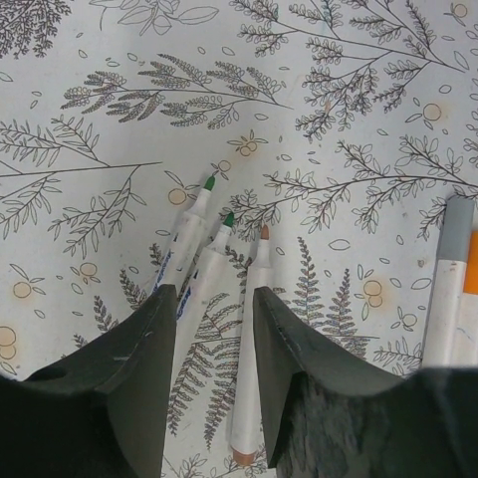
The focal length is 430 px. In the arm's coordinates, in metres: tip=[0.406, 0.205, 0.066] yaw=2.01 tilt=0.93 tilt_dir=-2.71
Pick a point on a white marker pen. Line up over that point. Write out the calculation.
White marker pen: pixel (454, 236)
Going straight down, the gripper lands at: (214, 289)
Error right in the picture ≈ 0.116 m
Error up in the picture ≈ 0.024 m
Picture right, in the arm's axes = (cos(yaw), sin(yaw)) = (cos(2.01), sin(2.01)) = (-0.425, 0.905)
Picture up, in the arm's axes = (-sin(yaw), cos(yaw)) = (-0.905, -0.425)
Move = error right × picture right + error up × picture up = 0.116 × (-0.425, 0.905) + 0.024 × (-0.905, -0.425) = (-0.071, 0.095) m
New position = tip + move = (0.406, 0.205) + (-0.071, 0.095) = (0.335, 0.300) m
Distance to move = √((-0.071)² + 0.095²) = 0.119 m
Lined up already (within 0.02 m)? 0.119 ≥ 0.02, so no
